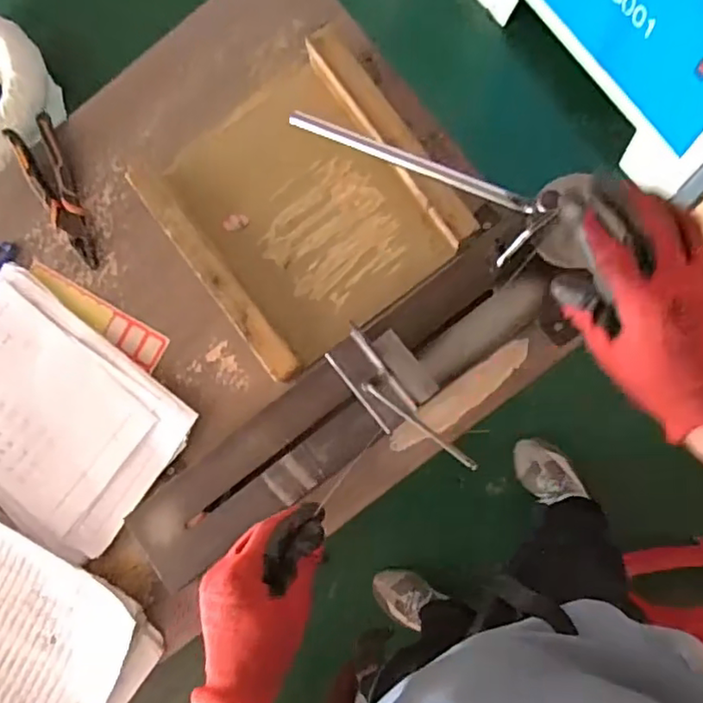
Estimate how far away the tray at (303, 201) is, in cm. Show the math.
Edges: (243, 100), (393, 305)
True size ≈ 28.2 cm
Size in the image = √((393 - 243)² + (305 - 100)²) = 254 px
Focal length ≈ 610 px
Distance = focal length · true size / size in the image = 610 · 28.2 / 254 = 67.7 cm
